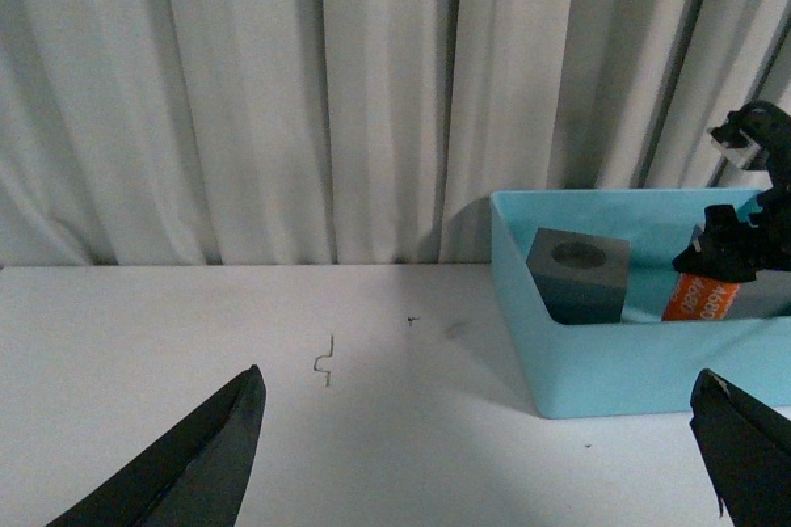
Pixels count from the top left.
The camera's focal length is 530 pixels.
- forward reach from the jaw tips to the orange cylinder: 27.0cm.
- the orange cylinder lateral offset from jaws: Right: 22.2cm.
